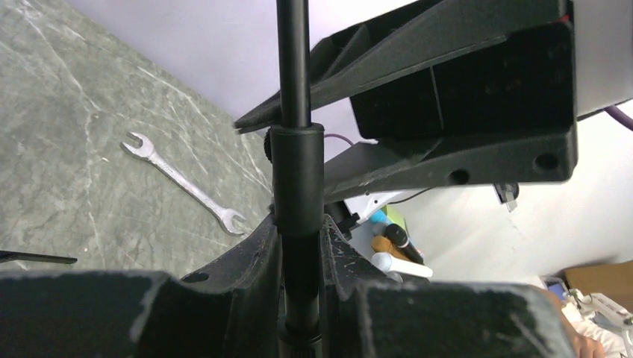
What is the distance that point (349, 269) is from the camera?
0.08m

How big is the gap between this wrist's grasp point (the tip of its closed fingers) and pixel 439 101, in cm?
8.4

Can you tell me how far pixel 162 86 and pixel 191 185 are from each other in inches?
8.31

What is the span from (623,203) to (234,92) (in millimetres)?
1708

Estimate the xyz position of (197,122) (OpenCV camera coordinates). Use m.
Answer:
(-0.221, -0.109, 0.599)

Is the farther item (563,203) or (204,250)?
(563,203)

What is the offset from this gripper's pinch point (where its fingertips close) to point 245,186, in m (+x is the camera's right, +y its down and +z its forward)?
(-0.125, -0.007, 0.452)

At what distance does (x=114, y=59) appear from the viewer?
1.738 ft

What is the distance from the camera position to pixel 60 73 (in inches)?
17.40

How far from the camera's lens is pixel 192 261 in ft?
1.44

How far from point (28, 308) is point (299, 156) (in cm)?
8.1

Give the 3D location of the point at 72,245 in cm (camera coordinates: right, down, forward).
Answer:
(-26.1, 6.9, 34.3)

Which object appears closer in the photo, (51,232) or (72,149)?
(51,232)

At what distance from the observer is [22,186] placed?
0.34 metres

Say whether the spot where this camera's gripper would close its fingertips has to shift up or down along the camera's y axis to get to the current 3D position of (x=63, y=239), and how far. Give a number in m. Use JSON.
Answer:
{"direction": "down", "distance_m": 0.044}

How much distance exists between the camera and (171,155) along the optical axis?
510 mm

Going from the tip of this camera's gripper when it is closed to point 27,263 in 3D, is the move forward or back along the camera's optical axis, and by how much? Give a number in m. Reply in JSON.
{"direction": "forward", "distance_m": 0.157}

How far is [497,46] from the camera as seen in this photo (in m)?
0.13

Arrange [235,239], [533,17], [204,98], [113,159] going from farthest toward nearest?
1. [204,98]
2. [235,239]
3. [113,159]
4. [533,17]

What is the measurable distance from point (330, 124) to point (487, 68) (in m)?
0.66

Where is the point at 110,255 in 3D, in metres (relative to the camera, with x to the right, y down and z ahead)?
(-0.235, 0.085, 0.364)

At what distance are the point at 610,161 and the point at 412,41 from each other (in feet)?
5.00

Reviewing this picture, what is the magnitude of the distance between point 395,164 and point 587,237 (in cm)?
200.5

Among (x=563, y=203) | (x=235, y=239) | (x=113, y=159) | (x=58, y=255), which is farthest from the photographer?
(x=563, y=203)

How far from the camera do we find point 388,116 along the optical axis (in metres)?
0.17

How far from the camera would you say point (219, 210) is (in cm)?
51.7

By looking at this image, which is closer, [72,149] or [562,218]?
[72,149]
